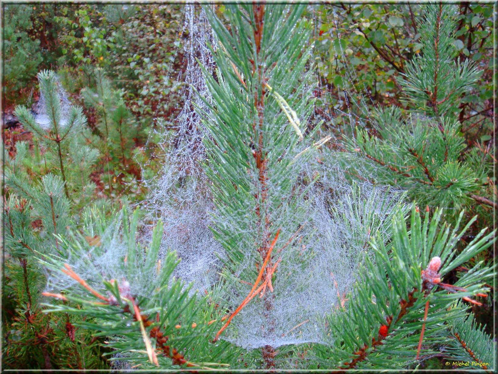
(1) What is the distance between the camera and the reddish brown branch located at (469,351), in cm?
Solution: 33.3 centimeters.
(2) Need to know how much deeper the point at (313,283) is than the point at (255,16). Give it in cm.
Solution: Depth difference is 7.8 centimeters.
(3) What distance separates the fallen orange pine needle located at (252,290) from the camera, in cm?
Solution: That's 25.2 centimeters.
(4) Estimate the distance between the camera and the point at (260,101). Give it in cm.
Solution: The point at (260,101) sits about 22.1 centimeters away.
